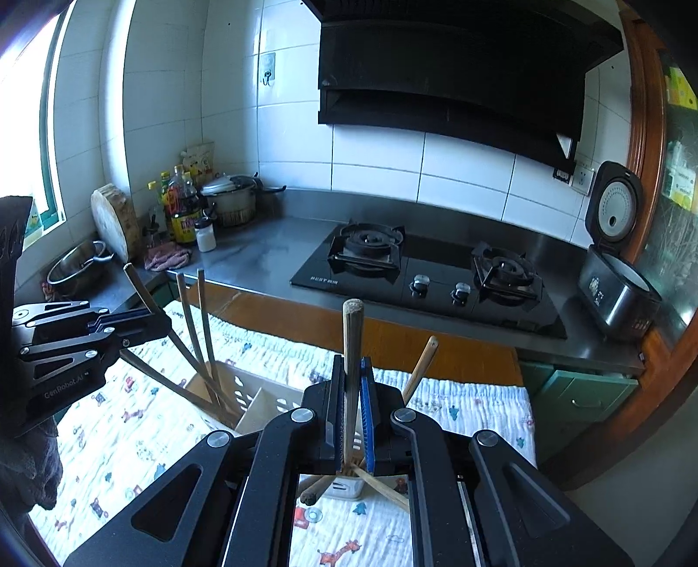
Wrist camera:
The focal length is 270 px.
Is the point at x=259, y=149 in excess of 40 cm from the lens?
Yes
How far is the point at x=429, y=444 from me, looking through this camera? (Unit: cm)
6.6 cm
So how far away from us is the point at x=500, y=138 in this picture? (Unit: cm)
65.1 cm
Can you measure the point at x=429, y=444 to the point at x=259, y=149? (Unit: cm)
117.6 cm
